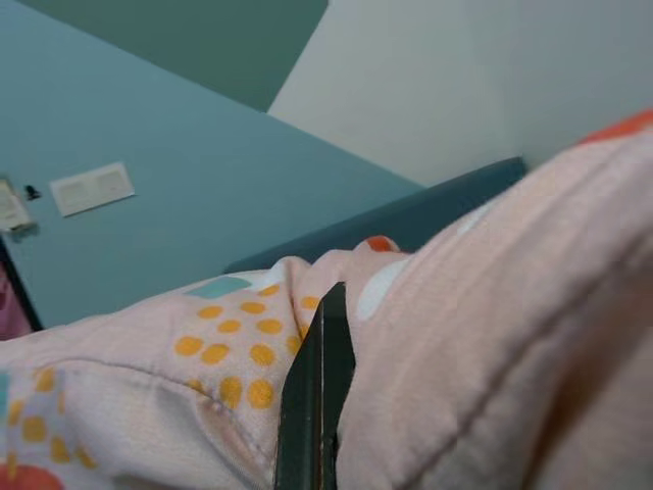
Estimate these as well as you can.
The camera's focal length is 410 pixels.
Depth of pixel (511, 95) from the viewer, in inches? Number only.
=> 34.8
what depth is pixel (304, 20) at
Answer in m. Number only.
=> 0.938
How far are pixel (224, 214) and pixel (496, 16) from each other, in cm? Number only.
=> 72.2
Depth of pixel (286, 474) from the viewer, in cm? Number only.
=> 6.3
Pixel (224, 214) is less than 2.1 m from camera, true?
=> yes
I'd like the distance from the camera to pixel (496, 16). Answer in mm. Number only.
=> 860
